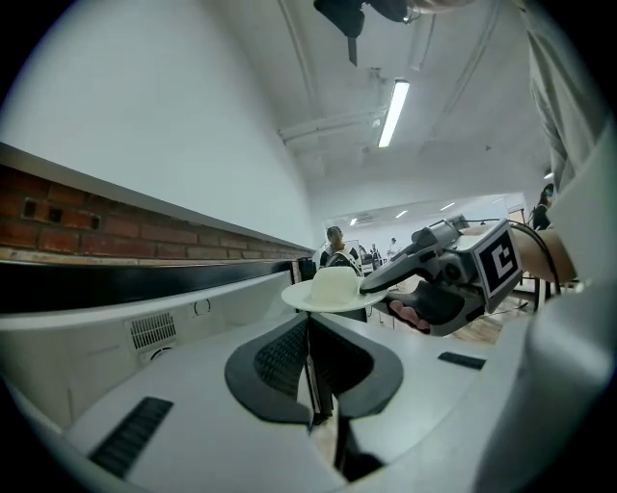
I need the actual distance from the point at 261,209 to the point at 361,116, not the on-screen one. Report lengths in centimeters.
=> approx. 165.6 centimeters
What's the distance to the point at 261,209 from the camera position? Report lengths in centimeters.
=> approx. 87.9 centimeters
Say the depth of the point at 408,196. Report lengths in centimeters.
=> approx. 279.2 centimeters
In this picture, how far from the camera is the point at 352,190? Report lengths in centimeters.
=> approx. 300.9 centimeters
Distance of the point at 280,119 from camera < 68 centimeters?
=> no
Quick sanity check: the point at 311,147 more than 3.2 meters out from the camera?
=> no
